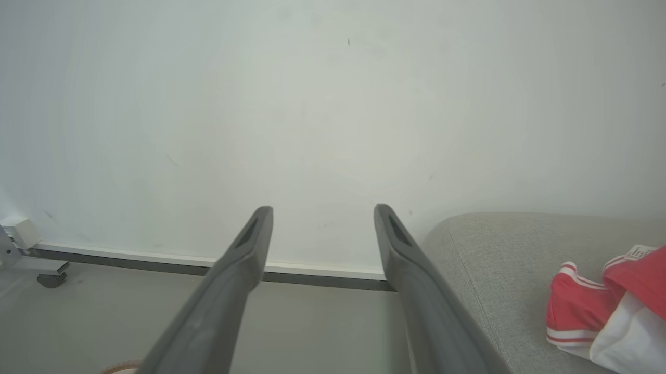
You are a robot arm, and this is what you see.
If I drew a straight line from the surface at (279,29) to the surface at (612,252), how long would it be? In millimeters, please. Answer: 561
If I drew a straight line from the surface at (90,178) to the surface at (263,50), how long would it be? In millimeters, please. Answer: 545
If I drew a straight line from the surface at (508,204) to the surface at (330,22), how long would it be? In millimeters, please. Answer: 477
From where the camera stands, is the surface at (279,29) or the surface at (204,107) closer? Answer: surface at (279,29)
